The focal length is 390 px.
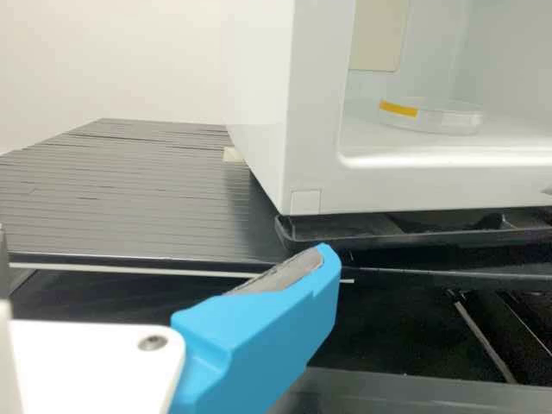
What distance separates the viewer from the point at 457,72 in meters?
0.558

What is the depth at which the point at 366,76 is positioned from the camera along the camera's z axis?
0.551 metres

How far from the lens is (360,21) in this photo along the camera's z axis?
522mm
